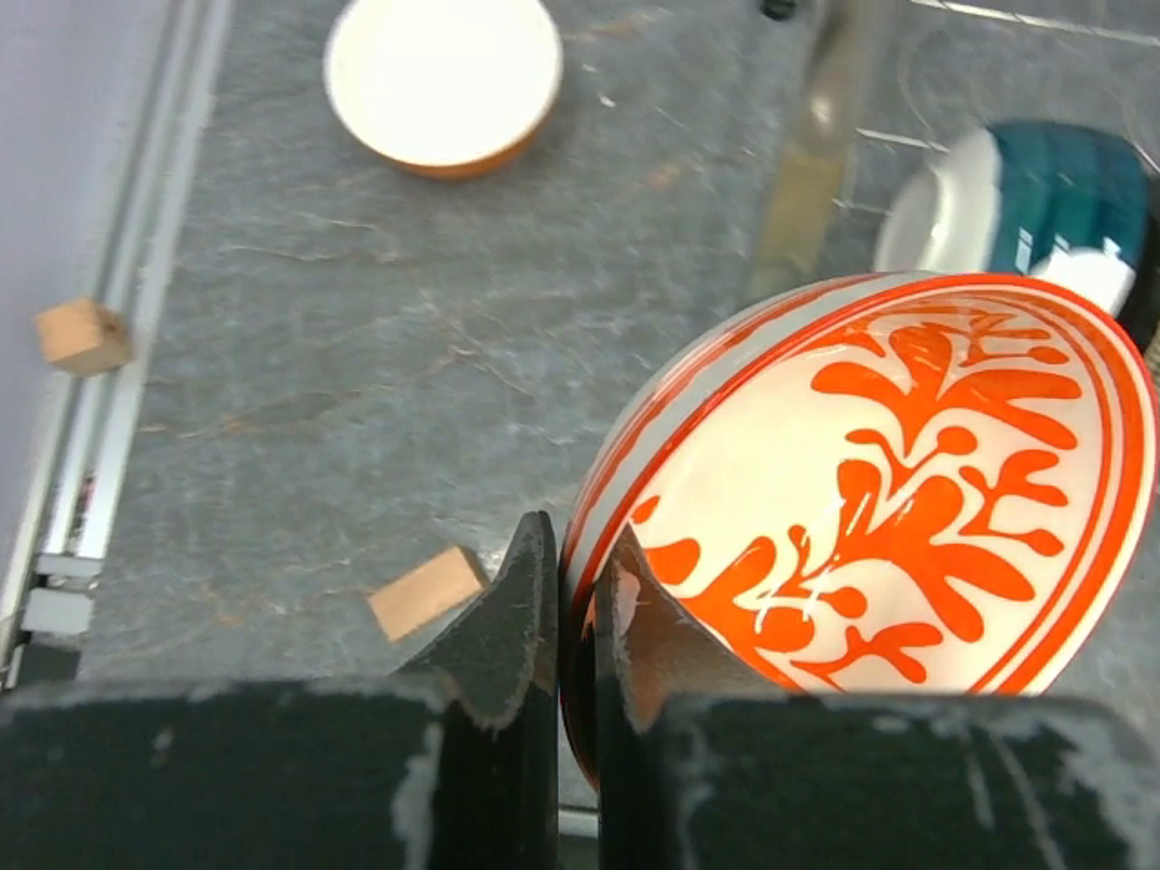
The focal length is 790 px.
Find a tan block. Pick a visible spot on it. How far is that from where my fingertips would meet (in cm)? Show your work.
Where the fingertips would meet: at (579, 535), depth: about 14.9 cm
Tan block: at (84, 336), depth: about 41.1 cm
Ahead = object depth - fingertip depth = 41.1 - 14.9 = 26.2 cm
Right of the fingertips: about -26.5 cm
Down from the fingertips: about -7.2 cm
Straight-line distance = sqrt(ahead^2 + right^2 + down^2) = sqrt(26.2^2 + (-26.5)^2 + (-7.2)^2) = 38.0 cm
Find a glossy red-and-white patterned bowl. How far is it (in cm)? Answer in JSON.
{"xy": [874, 470], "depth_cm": 17.3}
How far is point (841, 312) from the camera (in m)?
0.110
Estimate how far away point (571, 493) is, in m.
0.402
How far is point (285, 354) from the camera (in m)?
0.420
